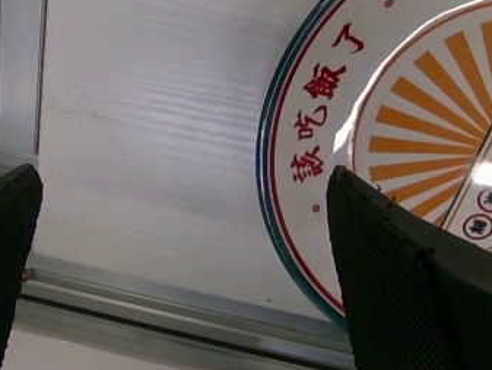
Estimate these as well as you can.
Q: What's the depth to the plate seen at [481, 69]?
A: 22.1cm.
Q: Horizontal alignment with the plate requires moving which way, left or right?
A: Right.
